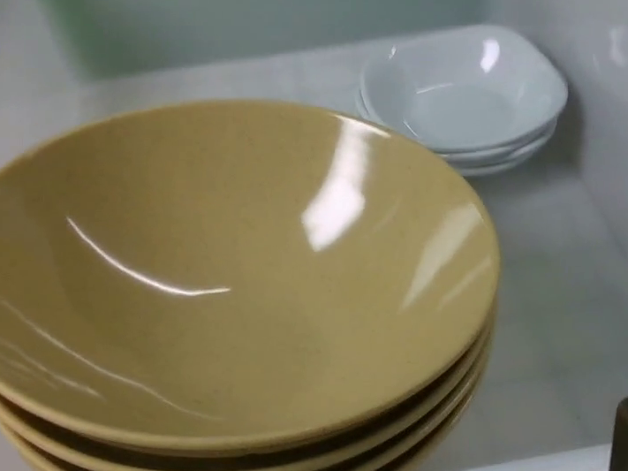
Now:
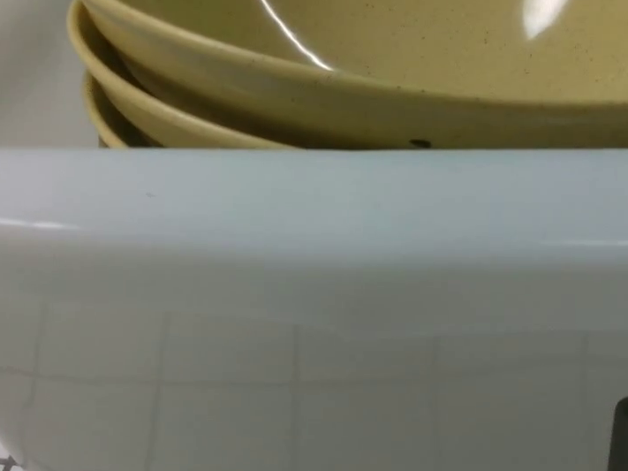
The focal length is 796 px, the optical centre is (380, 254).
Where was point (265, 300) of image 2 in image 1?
out of view
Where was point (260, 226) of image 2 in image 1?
out of view
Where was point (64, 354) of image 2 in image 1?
out of view
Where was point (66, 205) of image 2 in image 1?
out of view
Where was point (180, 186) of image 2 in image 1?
out of view
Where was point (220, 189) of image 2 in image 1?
out of view
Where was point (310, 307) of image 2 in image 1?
out of view
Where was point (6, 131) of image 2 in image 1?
out of view
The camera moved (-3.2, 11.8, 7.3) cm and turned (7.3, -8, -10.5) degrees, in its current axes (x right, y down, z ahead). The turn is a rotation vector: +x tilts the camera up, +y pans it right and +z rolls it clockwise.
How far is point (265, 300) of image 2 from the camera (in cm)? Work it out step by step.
In image 1: out of view, so can't triangulate
Estimated depth: about 13.1 cm
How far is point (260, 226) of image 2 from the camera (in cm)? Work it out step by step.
In image 1: out of view, so can't triangulate
Estimated depth: about 12.9 cm
